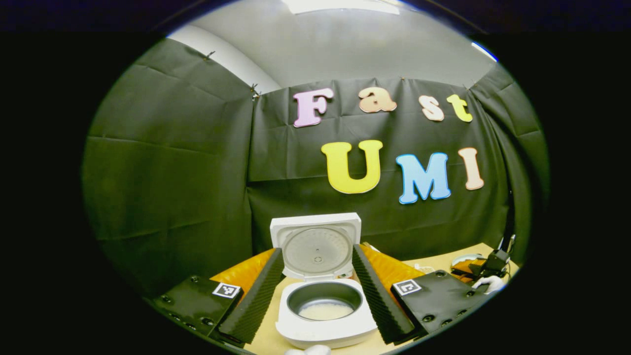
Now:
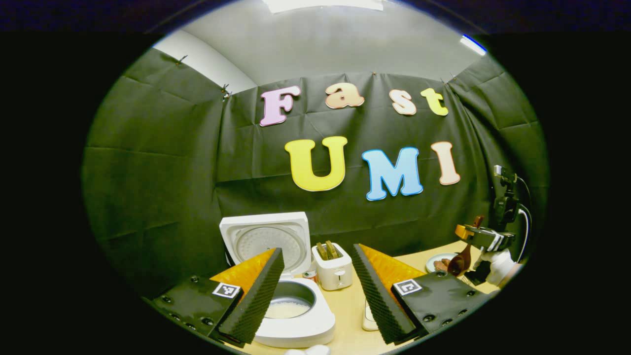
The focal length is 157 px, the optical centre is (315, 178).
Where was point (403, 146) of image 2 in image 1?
[433, 151]
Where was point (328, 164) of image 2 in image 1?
[363, 167]
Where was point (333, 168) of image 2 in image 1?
[369, 171]
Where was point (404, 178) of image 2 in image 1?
[434, 182]
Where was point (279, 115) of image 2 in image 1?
[314, 116]
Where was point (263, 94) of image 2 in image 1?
[295, 95]
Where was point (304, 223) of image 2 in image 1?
[357, 224]
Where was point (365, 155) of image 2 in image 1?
[398, 159]
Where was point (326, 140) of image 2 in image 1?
[362, 144]
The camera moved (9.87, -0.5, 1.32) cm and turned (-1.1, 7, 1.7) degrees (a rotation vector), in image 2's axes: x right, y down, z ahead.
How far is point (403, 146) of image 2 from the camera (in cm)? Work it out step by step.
Same point in image 1: (433, 151)
Lens distortion: too large to triangulate
Depth by eye ≈ 84.2 cm
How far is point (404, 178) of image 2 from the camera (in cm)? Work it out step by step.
Same point in image 1: (434, 182)
Lens distortion: too large to triangulate
Depth by eye ≈ 83.0 cm
